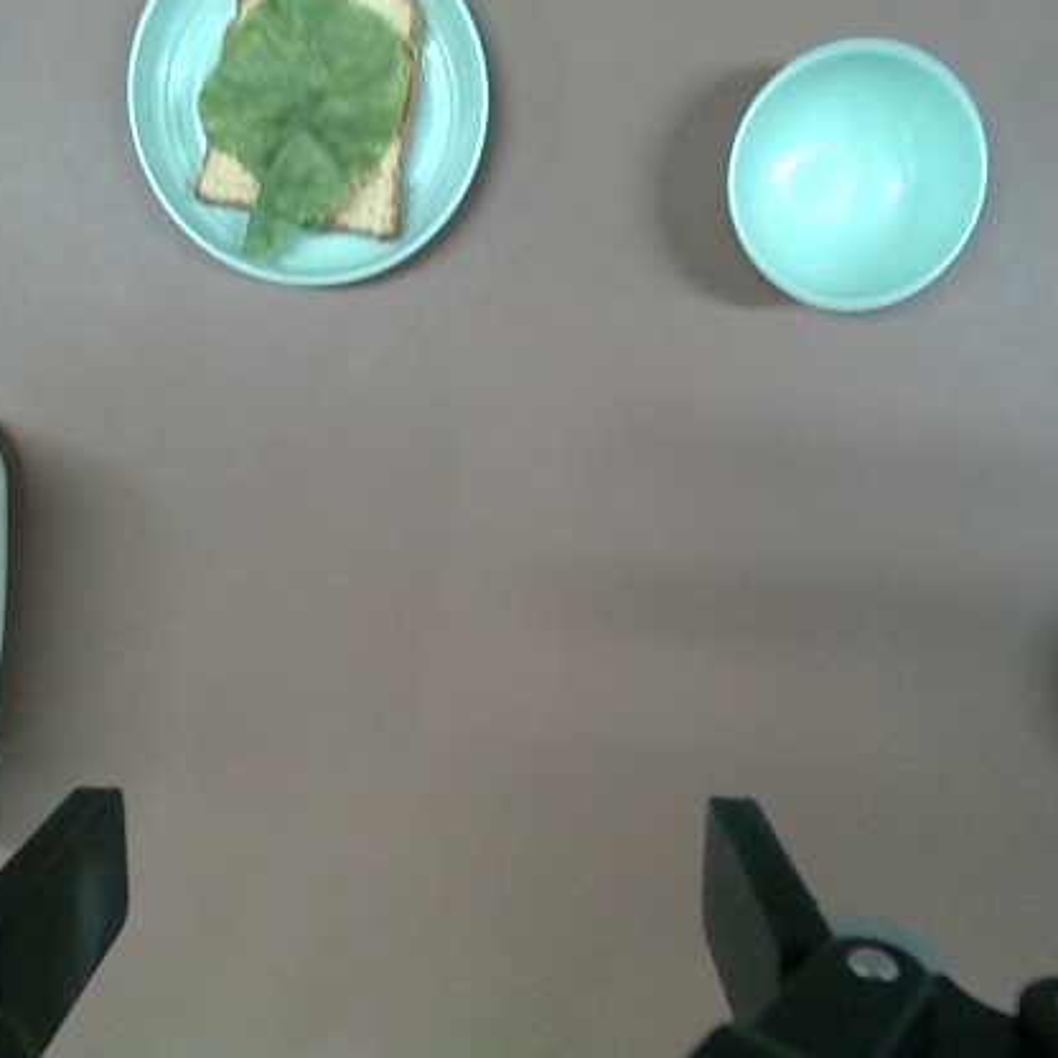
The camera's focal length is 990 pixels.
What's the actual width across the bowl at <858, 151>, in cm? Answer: Approximately 13.4 cm.
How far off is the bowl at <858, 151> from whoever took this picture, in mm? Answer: About 550 mm from the camera.
